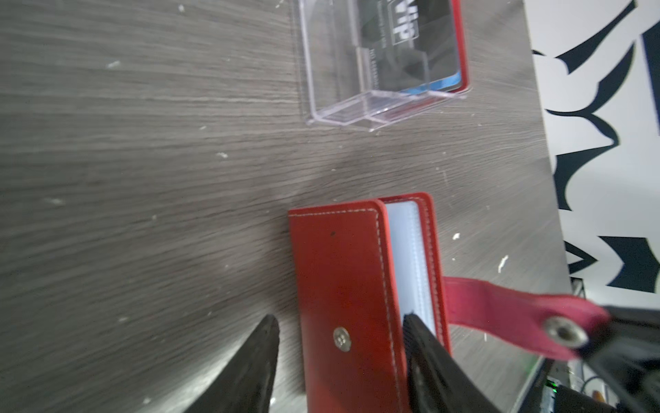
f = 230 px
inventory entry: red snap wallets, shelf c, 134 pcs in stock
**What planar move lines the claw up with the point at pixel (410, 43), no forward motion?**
Before approaching the point at pixel (410, 43), the arm must first move 4.7 cm to the right and 10.4 cm up.

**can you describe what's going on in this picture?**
two black gripper fingers are at the bottom of the view, around a red wallet-like item with a strap and a metal snap. a clear plastic case sits further back on a grey wood-look surface, and there's something with a bold black and white design off to the right.

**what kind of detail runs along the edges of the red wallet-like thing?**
it has a line of light-coloured stitching along its edges.

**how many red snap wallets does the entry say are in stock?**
134 pcs

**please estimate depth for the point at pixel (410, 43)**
The point at pixel (410, 43) has a depth from the camera of 13.9 cm.

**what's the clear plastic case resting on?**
the grey wood-look table

